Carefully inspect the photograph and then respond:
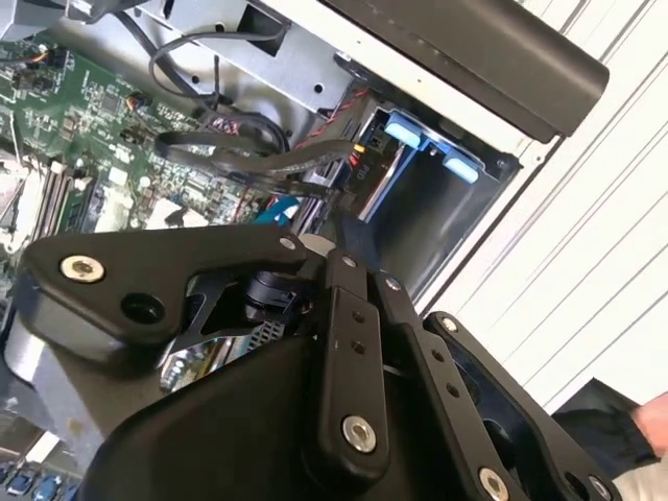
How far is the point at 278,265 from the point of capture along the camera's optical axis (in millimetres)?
109

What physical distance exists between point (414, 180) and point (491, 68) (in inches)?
6.35

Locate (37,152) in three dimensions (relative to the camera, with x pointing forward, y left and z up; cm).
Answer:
(33.7, 24.4, 7.9)

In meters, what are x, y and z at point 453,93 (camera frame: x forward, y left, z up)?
(0.165, -0.048, 0.062)

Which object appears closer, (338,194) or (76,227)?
(338,194)

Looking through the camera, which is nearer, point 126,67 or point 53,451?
point 126,67

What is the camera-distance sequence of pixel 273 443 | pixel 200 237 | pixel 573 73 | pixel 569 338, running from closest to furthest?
pixel 273 443
pixel 200 237
pixel 573 73
pixel 569 338

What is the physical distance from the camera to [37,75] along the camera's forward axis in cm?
31.3

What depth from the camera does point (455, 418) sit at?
0.252 feet

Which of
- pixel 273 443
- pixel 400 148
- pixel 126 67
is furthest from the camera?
pixel 126 67

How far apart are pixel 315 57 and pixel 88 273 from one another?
0.629 feet

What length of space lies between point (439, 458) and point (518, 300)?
1.182 feet

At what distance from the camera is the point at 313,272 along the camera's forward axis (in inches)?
4.64

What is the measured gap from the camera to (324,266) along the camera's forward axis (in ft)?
0.391

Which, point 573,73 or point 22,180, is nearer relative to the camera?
point 573,73

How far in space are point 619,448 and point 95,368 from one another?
0.731 m

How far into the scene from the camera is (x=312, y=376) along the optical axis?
7.9cm

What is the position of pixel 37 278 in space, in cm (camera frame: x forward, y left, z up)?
(6.5, 4.7, -0.5)

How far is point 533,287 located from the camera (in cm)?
38.8

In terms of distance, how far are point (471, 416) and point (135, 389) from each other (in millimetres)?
61

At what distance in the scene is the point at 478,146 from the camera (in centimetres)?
18.6

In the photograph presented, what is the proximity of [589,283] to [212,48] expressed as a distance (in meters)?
0.372

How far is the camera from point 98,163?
339 millimetres
